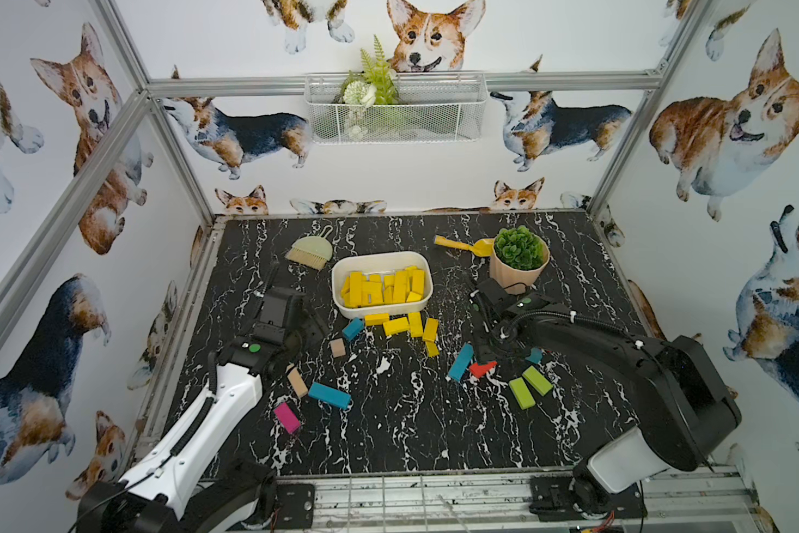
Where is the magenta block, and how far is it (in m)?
(283, 412), 0.862 m
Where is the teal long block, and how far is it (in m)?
(333, 396), 0.879 m
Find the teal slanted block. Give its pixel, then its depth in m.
(461, 360), 0.938 m
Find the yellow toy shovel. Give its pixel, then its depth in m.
(482, 248), 1.158 m
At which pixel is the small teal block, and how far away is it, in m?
(354, 327), 0.976 m
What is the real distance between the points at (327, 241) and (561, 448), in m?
0.763
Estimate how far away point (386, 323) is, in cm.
98.8
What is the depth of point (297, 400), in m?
0.883
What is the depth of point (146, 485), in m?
0.416
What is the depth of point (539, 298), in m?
0.670
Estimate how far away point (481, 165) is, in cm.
115.5
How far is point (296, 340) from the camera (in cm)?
69.3
